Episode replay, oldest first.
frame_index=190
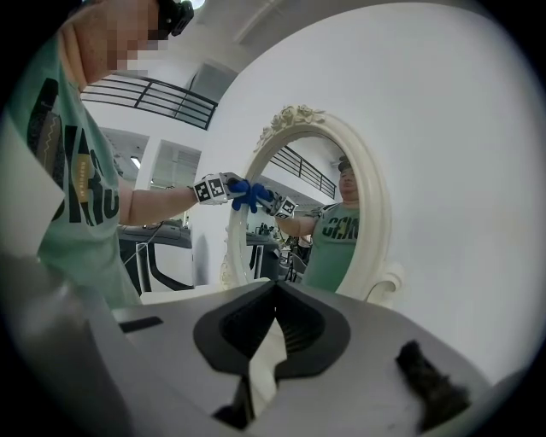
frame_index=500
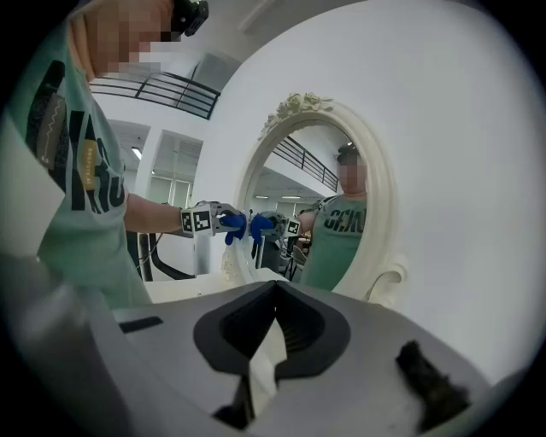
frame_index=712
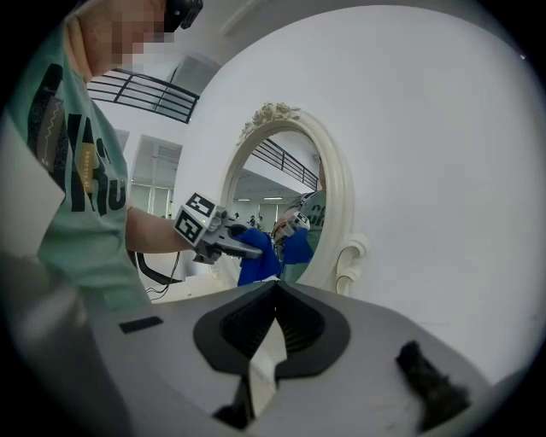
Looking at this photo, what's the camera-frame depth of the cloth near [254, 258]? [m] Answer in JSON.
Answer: {"result_m": 0.262}
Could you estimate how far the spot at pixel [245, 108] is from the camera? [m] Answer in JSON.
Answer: {"result_m": 0.540}
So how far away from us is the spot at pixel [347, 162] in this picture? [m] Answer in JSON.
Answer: {"result_m": 0.242}
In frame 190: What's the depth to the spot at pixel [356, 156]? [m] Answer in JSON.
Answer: {"result_m": 0.200}
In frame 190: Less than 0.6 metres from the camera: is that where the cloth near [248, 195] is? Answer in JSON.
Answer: {"result": true}
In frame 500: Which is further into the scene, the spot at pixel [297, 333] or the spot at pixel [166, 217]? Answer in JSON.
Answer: {"result": "spot at pixel [166, 217]"}
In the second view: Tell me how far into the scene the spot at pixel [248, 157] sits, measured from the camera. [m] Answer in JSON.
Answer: {"result_m": 0.498}
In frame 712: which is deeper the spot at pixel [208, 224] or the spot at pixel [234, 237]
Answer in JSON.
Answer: {"result": "spot at pixel [234, 237]"}
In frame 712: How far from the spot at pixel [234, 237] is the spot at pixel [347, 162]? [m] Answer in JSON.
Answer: {"result_m": 0.296}
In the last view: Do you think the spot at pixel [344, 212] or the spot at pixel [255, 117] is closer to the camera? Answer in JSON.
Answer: {"result": "spot at pixel [344, 212]"}
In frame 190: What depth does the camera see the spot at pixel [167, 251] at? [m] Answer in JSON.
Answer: {"result_m": 0.670}
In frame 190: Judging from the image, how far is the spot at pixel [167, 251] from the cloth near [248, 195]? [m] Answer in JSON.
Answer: {"result_m": 0.653}
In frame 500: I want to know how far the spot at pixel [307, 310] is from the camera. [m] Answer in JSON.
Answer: {"result_m": 0.066}
